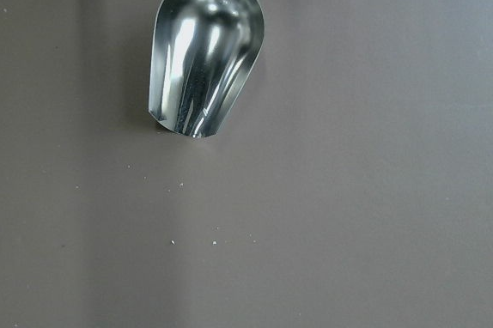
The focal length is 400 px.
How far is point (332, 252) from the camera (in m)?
0.372
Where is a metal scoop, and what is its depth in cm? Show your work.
Location: (209, 23)
Endpoints: (156, 21), (262, 29)
Apparent size = sqrt((262 - 156)**2 + (29 - 21)**2) = 106 px
Real size ~ 9.2 cm
Depth = focal length * real size / apparent size = 400 * 9.2 / 106 = 34.7 cm
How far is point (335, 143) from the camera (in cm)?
37.7
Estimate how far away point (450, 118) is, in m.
0.374
